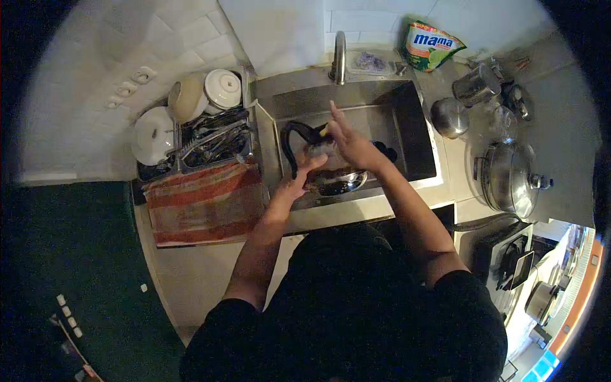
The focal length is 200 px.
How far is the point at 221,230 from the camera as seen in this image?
60.1 cm

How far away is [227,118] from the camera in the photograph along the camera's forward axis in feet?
1.635

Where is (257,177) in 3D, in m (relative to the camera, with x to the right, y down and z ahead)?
(-0.155, -0.057, 0.579)

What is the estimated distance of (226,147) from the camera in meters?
0.509

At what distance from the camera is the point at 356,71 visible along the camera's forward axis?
53.3 cm

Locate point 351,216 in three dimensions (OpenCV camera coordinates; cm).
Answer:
(12.8, 6.0, 58.1)

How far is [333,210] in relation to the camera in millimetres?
584

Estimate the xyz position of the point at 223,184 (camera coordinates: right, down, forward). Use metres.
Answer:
(-0.269, -0.038, 0.580)

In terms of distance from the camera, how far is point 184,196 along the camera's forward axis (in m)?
0.585

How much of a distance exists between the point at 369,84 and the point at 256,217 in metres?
0.696

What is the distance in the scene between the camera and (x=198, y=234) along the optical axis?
1.992 feet

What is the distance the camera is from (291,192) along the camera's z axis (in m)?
0.441

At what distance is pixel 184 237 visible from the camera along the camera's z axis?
1.988 feet

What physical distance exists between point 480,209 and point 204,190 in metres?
1.018

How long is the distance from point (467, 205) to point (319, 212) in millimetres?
565
